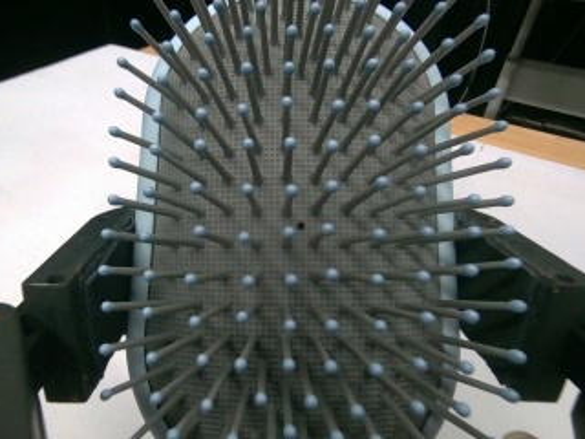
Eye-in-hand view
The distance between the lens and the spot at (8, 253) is 24.1 centimeters.
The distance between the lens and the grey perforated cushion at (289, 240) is 8.4 centimeters.
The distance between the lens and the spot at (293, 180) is 8.6 centimeters.
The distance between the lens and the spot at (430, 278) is 8.5 centimeters.
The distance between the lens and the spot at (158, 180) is 7.9 centimeters.
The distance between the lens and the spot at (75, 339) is 6.2 centimeters.
